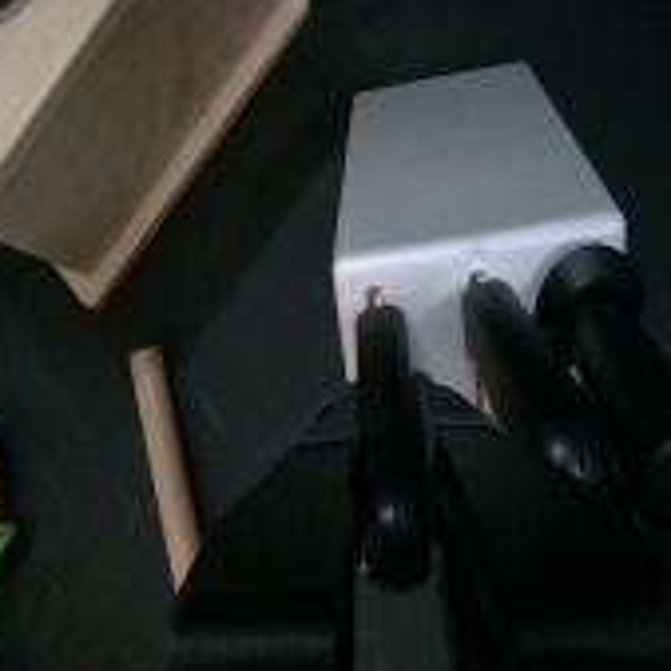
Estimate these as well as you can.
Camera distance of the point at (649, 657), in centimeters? about 7.1cm
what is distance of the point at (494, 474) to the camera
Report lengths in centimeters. about 9.8cm
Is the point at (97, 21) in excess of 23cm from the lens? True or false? false
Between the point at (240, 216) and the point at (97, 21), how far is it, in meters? about 0.113m
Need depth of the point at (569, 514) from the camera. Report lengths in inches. about 3.4in
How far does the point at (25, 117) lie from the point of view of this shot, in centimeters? about 18.1cm
